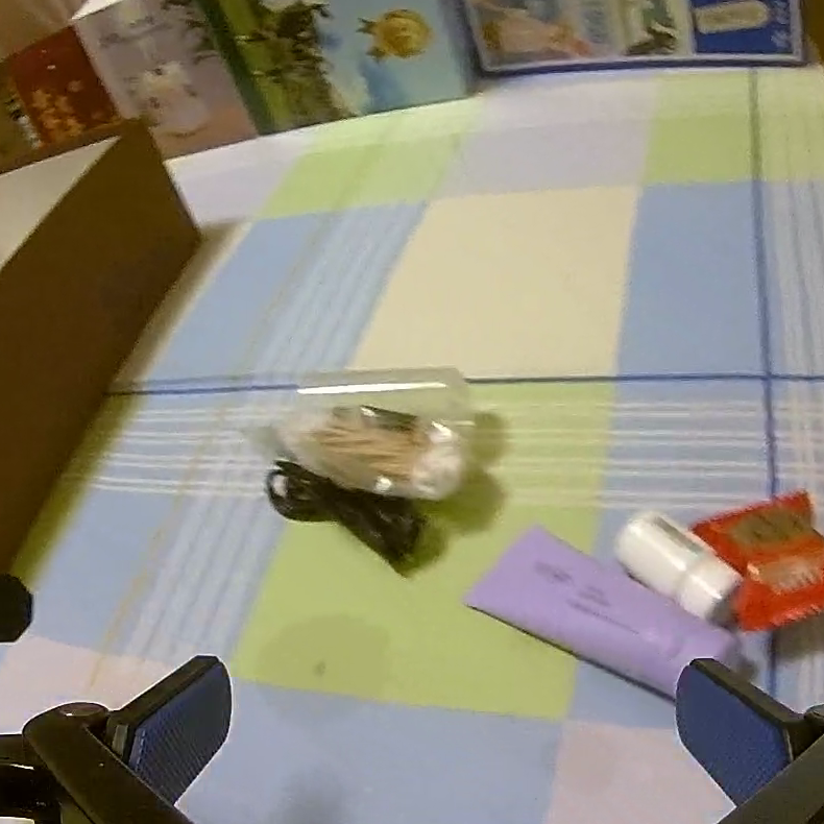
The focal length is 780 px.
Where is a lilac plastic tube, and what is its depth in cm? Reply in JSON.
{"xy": [580, 604], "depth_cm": 28.1}
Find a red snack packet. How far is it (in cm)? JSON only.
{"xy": [795, 571], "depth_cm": 25.0}
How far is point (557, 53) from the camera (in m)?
0.576
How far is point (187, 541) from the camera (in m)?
0.376
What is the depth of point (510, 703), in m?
0.282
